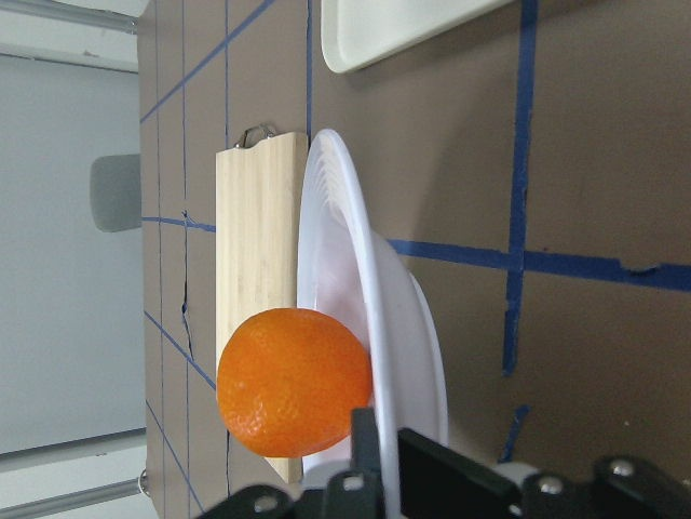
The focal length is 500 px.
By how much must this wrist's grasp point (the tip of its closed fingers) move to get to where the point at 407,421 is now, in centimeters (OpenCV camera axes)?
(0.7, -0.8, -0.6)

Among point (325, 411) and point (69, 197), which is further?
point (69, 197)

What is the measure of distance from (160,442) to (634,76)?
3.809 feet

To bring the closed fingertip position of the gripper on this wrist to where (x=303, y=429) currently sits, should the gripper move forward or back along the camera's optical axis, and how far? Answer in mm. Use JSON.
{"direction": "forward", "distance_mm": 51}

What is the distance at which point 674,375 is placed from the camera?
19.0cm

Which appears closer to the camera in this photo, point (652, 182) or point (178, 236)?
point (652, 182)

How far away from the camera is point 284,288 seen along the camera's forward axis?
472mm

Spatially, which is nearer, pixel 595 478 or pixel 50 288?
pixel 595 478

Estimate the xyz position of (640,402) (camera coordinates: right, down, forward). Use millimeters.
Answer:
(117, 57, 201)

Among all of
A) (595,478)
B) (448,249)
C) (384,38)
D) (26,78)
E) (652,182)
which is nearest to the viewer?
(595,478)

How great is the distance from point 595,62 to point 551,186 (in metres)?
0.055

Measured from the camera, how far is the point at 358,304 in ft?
0.896

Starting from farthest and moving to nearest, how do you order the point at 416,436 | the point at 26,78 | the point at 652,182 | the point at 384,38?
the point at 26,78 > the point at 384,38 > the point at 652,182 > the point at 416,436

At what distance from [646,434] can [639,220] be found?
8.5cm

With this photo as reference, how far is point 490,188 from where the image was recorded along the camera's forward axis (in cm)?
26.7

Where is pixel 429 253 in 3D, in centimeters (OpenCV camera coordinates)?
(5.0, -0.4, 31.1)

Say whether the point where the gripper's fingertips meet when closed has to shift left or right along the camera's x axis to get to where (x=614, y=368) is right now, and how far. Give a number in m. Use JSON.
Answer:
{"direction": "right", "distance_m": 0.100}

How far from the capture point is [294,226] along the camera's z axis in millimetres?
459

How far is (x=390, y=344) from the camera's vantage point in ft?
0.539

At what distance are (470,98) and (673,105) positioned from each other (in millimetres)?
110

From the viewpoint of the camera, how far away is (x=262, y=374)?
212mm

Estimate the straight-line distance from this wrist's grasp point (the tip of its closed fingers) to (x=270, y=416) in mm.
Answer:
65

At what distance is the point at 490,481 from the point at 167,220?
0.958 meters

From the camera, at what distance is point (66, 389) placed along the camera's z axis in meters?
2.066

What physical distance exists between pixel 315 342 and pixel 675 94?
172mm

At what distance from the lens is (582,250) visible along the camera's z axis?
0.222 metres

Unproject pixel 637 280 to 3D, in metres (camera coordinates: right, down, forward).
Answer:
(0.117, 0.008, 0.202)
